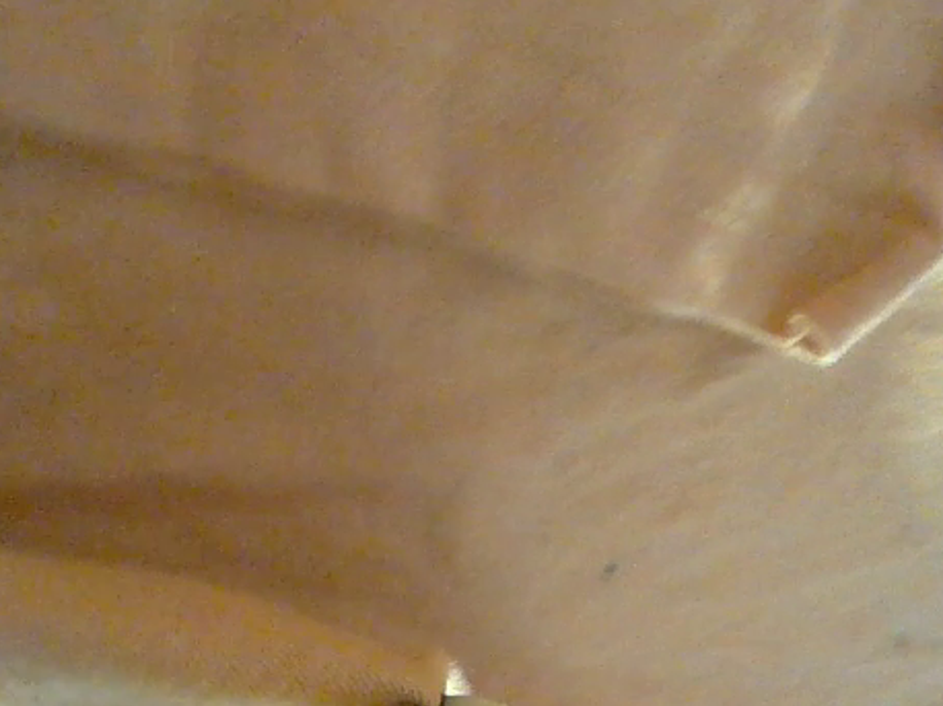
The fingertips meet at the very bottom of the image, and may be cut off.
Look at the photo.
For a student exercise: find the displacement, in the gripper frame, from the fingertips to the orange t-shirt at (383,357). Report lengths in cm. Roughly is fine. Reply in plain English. 1 cm to the left, 3 cm up and 4 cm forward in the gripper frame.
